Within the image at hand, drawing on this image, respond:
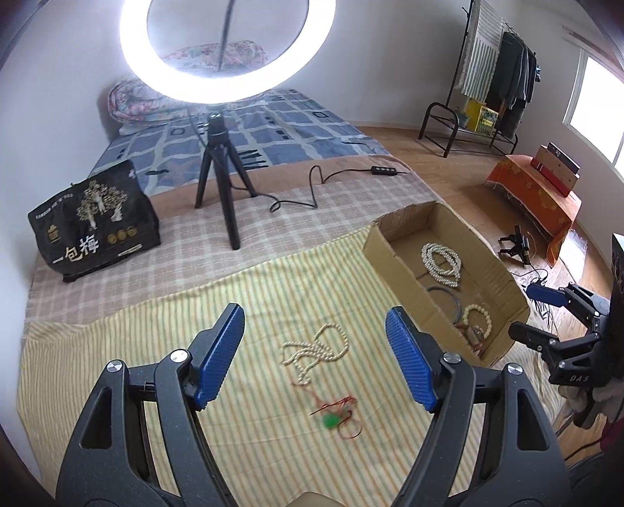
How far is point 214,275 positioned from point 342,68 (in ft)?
5.459

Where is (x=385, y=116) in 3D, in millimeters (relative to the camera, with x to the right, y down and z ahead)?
(613, -1092, 1745)

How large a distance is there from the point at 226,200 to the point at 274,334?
0.663 ft

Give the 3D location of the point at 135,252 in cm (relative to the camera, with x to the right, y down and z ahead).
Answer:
(-29.2, 0.9, 31.7)

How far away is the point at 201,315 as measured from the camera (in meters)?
0.273

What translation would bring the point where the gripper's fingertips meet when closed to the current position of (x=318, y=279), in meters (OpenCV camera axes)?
(0.008, 0.011, 0.200)

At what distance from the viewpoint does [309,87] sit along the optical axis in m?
1.377

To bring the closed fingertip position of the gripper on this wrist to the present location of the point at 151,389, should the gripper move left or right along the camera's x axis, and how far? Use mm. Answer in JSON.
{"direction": "left", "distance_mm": 54}

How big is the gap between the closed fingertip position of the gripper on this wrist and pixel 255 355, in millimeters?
164

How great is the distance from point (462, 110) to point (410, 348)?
7.443 ft

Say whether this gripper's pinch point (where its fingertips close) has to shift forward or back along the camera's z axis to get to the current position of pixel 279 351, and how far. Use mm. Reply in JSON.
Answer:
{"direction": "forward", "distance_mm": 127}

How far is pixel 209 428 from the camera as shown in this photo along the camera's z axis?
18.3 centimetres

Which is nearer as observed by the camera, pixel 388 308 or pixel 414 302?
pixel 414 302

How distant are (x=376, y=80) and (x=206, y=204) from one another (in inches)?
67.79

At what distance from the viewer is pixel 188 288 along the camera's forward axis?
297mm

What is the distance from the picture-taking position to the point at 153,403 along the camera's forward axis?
0.603 ft

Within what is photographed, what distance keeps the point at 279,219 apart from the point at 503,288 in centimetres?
40.3

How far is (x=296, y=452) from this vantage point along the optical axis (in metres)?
0.179

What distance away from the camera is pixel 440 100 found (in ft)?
5.699

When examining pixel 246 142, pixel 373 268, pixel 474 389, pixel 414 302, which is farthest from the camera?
pixel 246 142

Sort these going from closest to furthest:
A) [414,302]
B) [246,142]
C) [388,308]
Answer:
[414,302] < [388,308] < [246,142]

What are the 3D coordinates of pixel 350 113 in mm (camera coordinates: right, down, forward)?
(291, -1023, 1633)

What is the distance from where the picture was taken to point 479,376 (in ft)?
0.203

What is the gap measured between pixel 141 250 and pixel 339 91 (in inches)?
65.57

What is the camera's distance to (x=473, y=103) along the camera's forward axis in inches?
57.37

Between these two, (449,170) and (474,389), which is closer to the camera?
(474,389)

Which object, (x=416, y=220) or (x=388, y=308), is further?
(x=416, y=220)
